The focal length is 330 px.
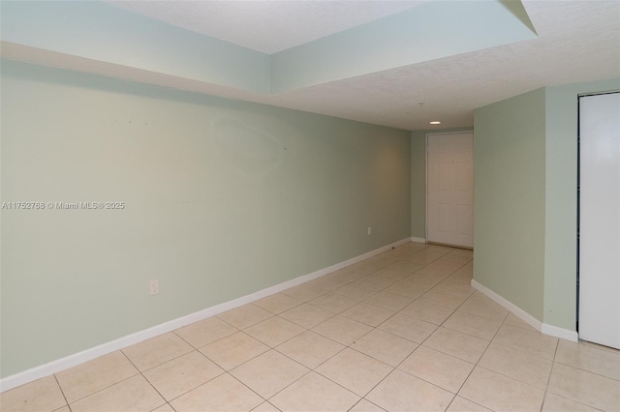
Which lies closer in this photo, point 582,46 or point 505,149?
point 582,46

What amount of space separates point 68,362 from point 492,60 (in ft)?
11.9

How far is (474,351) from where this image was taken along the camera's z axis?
8.54 ft

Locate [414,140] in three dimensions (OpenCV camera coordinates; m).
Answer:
(2.00, -1.25, 6.34)

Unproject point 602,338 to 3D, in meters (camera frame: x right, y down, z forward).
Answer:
(2.35, 1.07, 2.67)

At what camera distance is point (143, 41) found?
2.30 m

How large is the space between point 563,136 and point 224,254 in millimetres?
3215

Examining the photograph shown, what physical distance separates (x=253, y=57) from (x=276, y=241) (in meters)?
1.98

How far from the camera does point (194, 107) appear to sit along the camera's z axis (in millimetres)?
3027

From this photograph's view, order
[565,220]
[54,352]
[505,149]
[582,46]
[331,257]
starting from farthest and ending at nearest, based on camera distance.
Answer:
[331,257], [505,149], [565,220], [54,352], [582,46]

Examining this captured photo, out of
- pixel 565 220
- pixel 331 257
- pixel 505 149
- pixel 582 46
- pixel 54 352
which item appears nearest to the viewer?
pixel 582 46

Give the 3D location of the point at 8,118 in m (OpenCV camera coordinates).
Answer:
(-1.92, -0.56, 2.11)

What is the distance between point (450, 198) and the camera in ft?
19.7

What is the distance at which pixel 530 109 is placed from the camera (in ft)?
9.80

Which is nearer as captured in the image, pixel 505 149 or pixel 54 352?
pixel 54 352

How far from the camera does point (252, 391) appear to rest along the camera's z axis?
7.08 feet

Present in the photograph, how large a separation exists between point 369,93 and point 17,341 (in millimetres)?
3286

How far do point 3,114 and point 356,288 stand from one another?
11.6 feet

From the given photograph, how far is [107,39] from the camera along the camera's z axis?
2.13m

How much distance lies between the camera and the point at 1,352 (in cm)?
214

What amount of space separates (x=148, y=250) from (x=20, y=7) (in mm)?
1782

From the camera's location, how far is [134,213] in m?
2.71

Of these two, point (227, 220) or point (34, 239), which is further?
point (227, 220)
